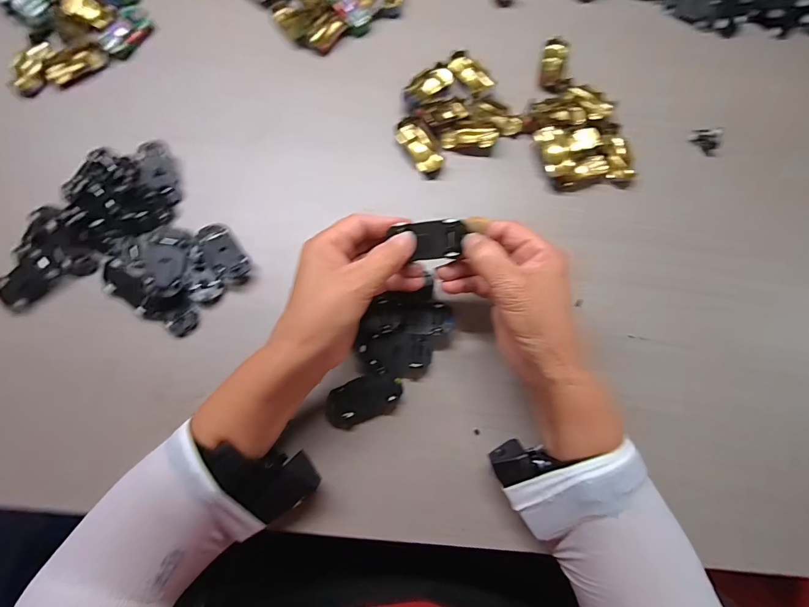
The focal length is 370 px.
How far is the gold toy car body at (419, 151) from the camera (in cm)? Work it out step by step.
Endpoints: (400, 120), (438, 174)
Actual span ~ 7.1 cm
Span in pixels = sqrt((438 - 400)**2 + (174 - 120)**2) = 66 px
Distance = focal length * actual span / span in pixels = 370 * 7.1 / 66 = 39.8 cm
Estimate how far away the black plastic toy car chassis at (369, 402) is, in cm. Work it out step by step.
Endpoints: (325, 414), (402, 384)
Actual span ~ 7.3 cm
Span in pixels = sqrt((402 - 325)**2 + (414 - 384)**2) = 83 px
Distance = focal length * actual span / span in pixels = 370 * 7.3 / 83 = 32.5 cm
